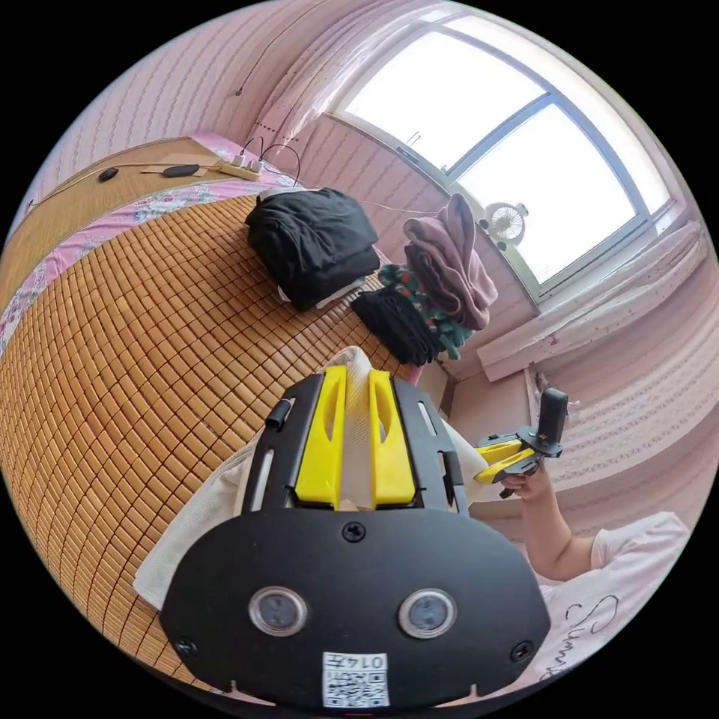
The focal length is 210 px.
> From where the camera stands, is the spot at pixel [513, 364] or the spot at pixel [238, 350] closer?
the spot at pixel [238, 350]
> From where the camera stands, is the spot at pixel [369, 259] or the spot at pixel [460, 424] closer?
the spot at pixel [369, 259]
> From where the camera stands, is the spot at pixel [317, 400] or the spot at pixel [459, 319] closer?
the spot at pixel [317, 400]
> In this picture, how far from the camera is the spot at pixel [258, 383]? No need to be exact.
0.34 m
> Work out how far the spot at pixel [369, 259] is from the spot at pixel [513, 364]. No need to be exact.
1.31 m
